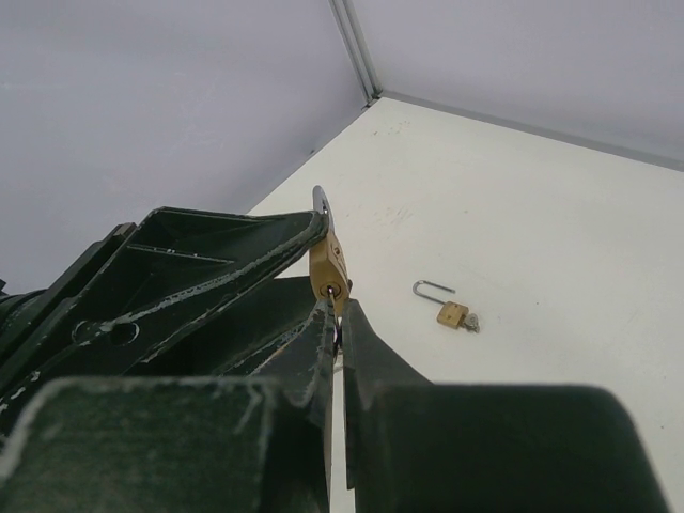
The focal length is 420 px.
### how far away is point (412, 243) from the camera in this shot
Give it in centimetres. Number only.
58.6

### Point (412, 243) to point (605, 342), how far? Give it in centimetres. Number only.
26.2

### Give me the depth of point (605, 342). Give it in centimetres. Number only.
41.4

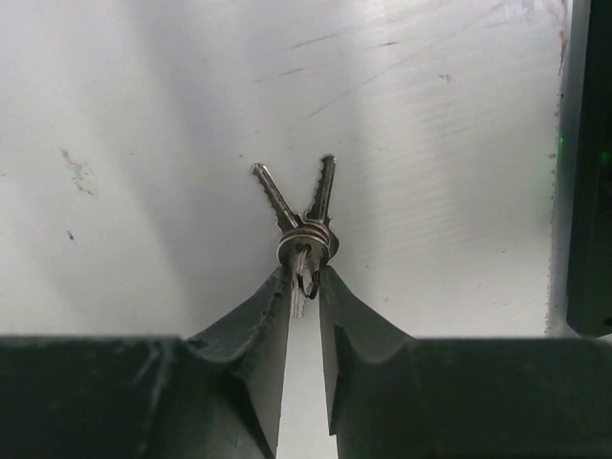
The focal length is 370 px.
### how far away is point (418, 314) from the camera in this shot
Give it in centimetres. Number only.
16.8

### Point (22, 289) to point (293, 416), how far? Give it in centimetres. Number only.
13.3

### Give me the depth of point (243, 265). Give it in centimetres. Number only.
14.4

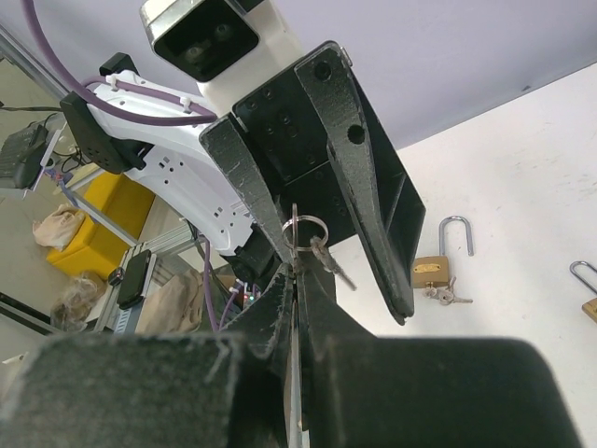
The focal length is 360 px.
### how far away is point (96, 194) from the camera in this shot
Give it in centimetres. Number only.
284.0

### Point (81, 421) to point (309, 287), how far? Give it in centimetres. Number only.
8.5

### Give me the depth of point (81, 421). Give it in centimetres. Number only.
3.0

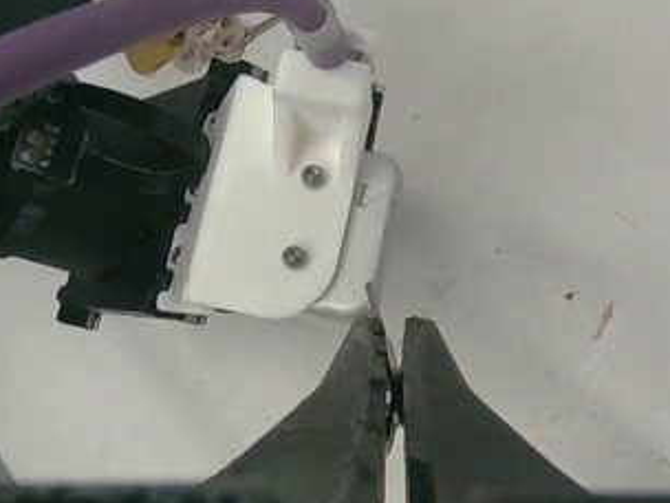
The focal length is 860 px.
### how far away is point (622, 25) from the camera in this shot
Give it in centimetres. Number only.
34.6

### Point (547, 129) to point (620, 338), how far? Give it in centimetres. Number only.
9.3

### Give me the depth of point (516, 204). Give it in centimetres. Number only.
34.4

